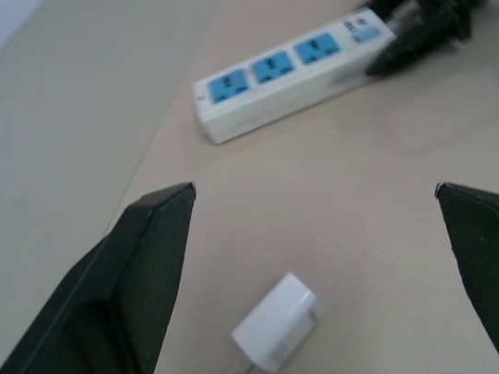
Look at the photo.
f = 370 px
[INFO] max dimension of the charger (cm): 4.7
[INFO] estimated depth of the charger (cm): 18.9
